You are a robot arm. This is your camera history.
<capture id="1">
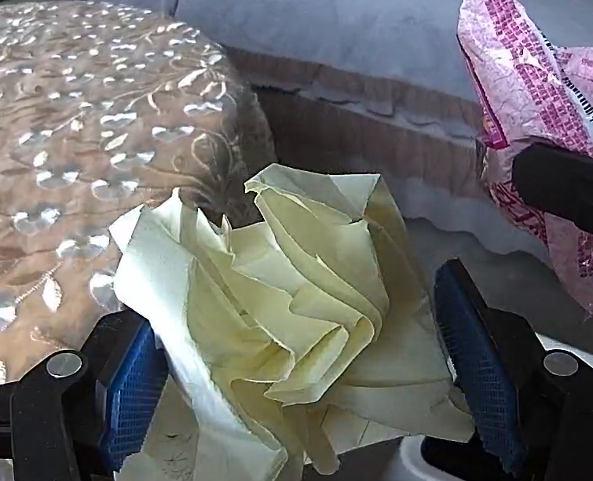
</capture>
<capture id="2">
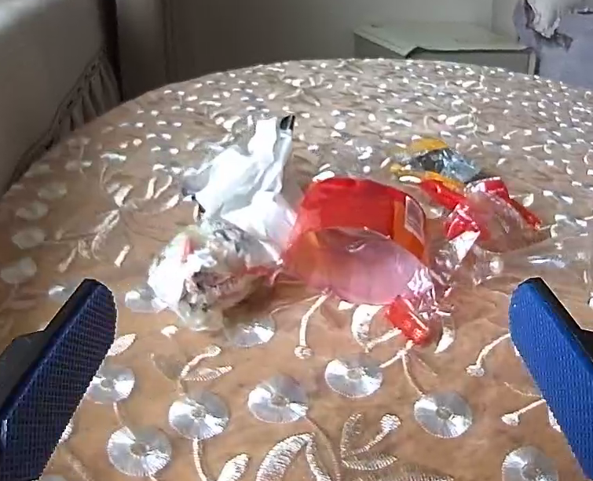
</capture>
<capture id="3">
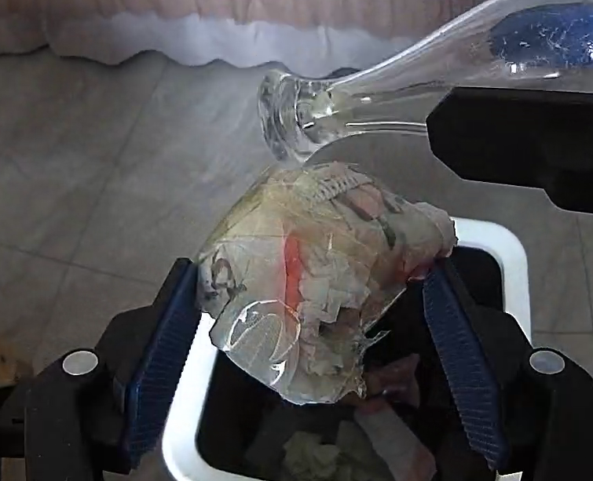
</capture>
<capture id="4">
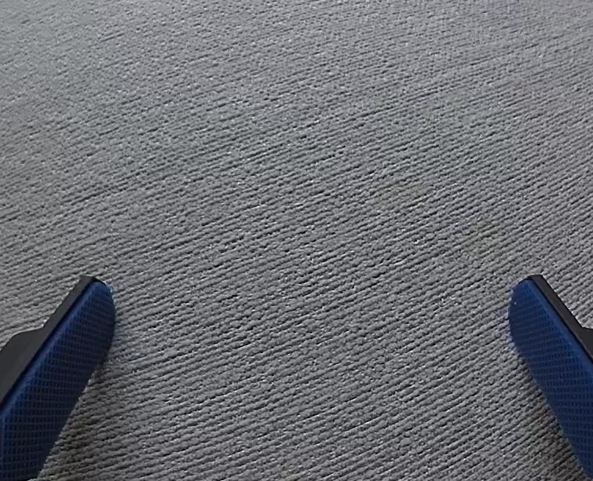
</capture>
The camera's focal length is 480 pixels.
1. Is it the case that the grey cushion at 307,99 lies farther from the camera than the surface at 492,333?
yep
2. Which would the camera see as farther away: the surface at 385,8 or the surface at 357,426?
surface at 385,8
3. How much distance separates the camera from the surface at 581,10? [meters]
0.167
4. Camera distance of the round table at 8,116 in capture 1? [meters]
0.290
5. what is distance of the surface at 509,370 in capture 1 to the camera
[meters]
0.078
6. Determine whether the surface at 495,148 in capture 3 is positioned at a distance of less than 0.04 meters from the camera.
nope
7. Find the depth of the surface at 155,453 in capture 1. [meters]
0.090
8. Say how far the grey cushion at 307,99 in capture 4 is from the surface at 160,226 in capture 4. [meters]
0.060
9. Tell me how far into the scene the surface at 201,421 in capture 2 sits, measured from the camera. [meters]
0.187
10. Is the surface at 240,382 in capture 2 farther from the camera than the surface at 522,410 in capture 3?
yep
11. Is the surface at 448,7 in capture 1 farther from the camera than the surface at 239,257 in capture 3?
yep
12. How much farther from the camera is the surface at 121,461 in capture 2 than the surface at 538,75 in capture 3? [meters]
0.072
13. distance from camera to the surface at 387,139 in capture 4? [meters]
0.138
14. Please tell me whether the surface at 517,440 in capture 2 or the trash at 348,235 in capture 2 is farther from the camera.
trash at 348,235 in capture 2
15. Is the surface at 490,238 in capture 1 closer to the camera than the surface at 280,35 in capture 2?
yep
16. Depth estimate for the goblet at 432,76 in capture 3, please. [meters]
0.101
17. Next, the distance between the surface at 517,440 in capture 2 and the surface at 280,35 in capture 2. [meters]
1.458
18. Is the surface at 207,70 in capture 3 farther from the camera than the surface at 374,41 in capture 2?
nope
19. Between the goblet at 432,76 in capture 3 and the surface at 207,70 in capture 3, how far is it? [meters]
0.810
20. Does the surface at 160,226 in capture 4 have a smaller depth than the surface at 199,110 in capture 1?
yep
